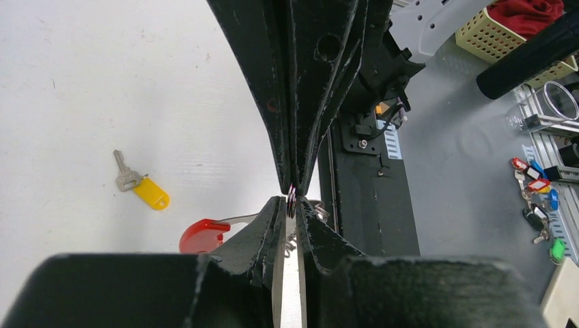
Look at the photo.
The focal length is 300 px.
Sideways distance, fingertips to the key @ (129, 178)?
(A) 193 millimetres to the left
(B) 193 millimetres to the right
=> (A)
Along the approach direction, how far is the yellow plastic tag @ (147, 190) past the fingertips?
(A) 119 millimetres
(B) 324 millimetres
(C) 197 millimetres
(D) 534 millimetres
=> (A)
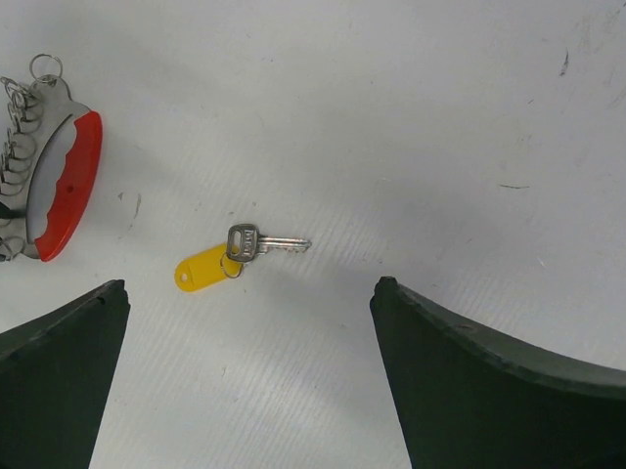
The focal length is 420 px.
Sideways distance, fingertips to the key @ (247, 244) (millimeters)?
=> 2 millimetres to the left
Along the approach direction, how far is the key @ (247, 244) past the fingertips?
(A) 56 millimetres
(B) 24 millimetres
(C) 36 millimetres
(D) 86 millimetres
=> (D)
